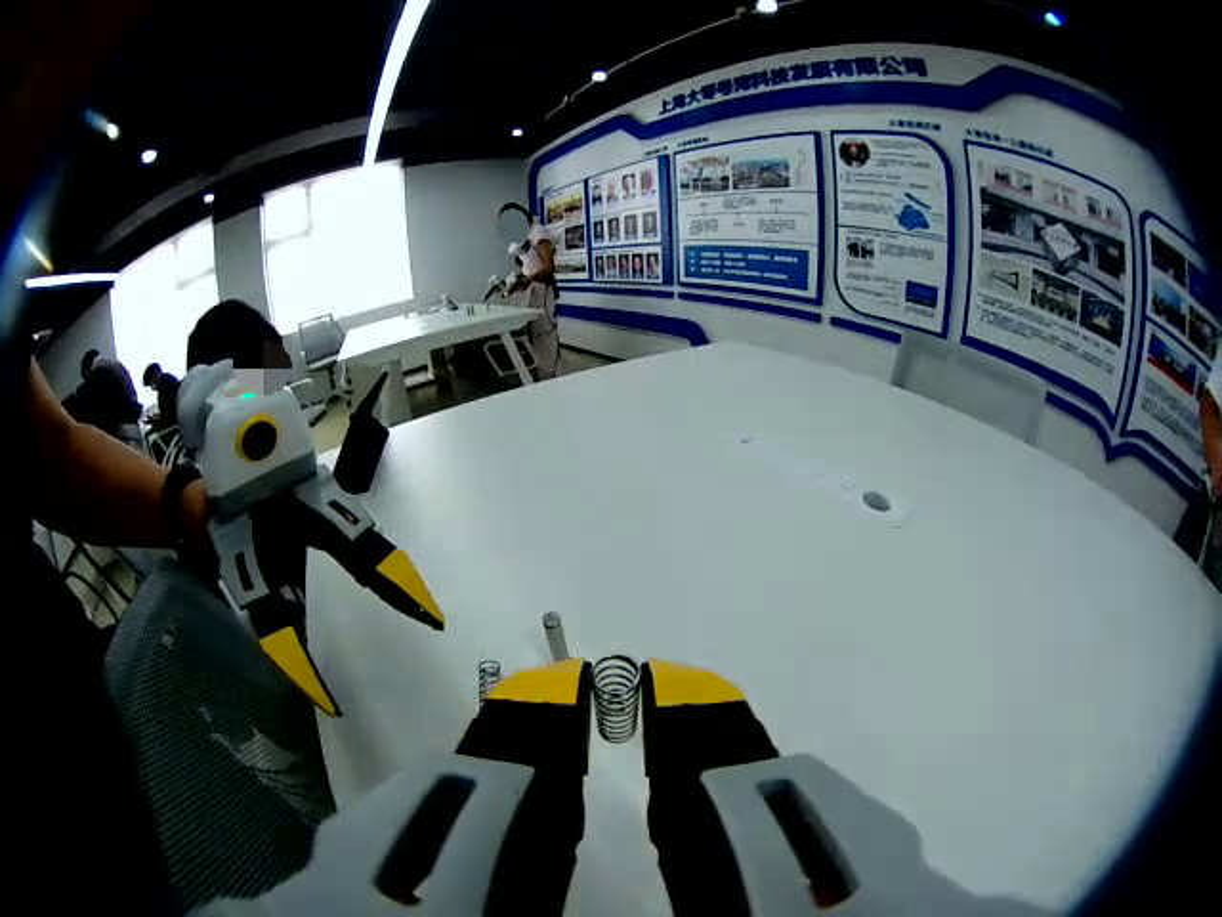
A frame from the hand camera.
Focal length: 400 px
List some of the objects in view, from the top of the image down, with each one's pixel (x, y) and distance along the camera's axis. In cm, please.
- gray mesh chair: [321, 339]; 318.9 cm
- white table: [394, 342]; 178.6 cm
- white power strip: [875, 501]; 42.0 cm
- small metal cylinder: [552, 627]; 23.3 cm

